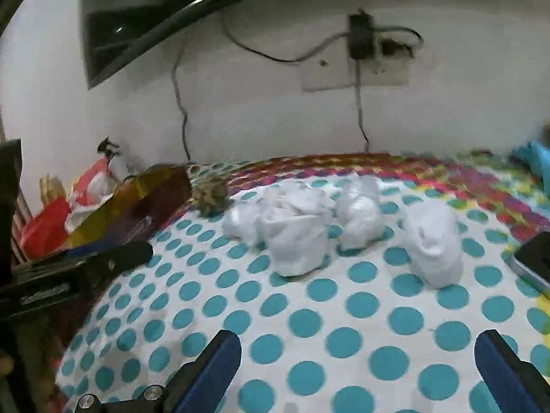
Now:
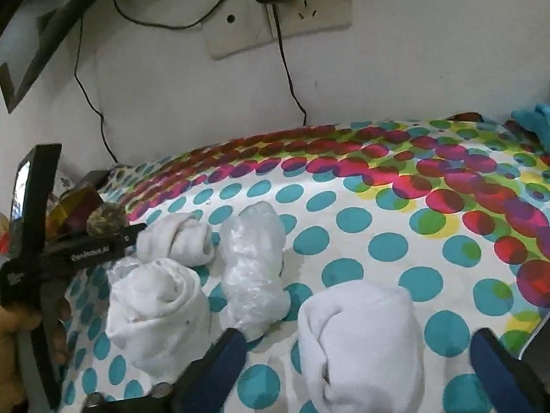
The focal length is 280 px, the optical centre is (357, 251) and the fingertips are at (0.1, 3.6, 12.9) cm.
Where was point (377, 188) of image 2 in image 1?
[424, 187]
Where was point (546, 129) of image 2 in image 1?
[532, 156]
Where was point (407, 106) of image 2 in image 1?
[441, 144]
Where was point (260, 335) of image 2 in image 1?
[364, 246]
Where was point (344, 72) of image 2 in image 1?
[400, 116]
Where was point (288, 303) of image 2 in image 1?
[383, 230]
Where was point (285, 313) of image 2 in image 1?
[380, 235]
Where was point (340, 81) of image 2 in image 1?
[396, 122]
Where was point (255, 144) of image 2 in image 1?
[330, 159]
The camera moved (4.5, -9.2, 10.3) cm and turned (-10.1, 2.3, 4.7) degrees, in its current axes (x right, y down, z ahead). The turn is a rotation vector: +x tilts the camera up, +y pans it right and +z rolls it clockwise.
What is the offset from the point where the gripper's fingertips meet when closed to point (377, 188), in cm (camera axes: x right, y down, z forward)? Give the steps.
Match in image 1: (424, 187)
Lens distortion: small
With the camera's turn undone = (424, 187) rotated by (10.1, -2.3, -4.7) degrees = (408, 128)
Disparity in y = 128 - 188 = -60 px
Pixels from centre = 128 - 251 = -123 px
Depth = (focal length × move down - pixels from centre × move ahead) / disparity = (280 × (-9.2) - (-123) × 10.3) / (-60) = (-2576 - (-1266.9)) / (-60) = -1309.1 / (-60) = 21.8 cm
Right of the camera = (x - centre x) × depth / focal length = (377 - 357) × 21.8 / 280 = 1.6 cm
Down from the camera = (y - centre y) × depth / focal length = (188 - 251) × 21.8 / 280 = -4.9 cm
From the fingertips = (right, down, depth) - fingertips = (1.6, -4.9, 21.8) - (0.1, 3.6, 12.9) = (1.5, -8.5, 8.9) cm
Would closing now pinch that exact spot? no
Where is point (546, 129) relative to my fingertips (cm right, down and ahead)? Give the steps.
Match in image 1: (532, 156)
Lens distortion: noticeable, but triangulation still works here
With the camera's turn undone = (532, 156) rotated by (10.1, -2.3, -4.7) degrees = (520, 85)
Disparity in y = 85 - 129 = -44 px
Pixels from centre = 85 - 251 = -166 px
Depth = (focal length × move down - pixels from centre × move ahead) / disparity = (280 × (-9.2) - (-166) × 10.3) / (-44) = (-2576 - (-1709.8)) / (-44) = -866.2 / (-44) = 19.7 cm
Right of the camera ≈ 17.5 cm
Down from the camera ≈ -11.3 cm
From the fingertips = (right, down, depth) - fingertips = (17.5, -11.3, 19.7) - (0.1, 3.6, 12.9) = (17.4, -14.9, 6.8) cm
Would closing now pinch that exact spot? no
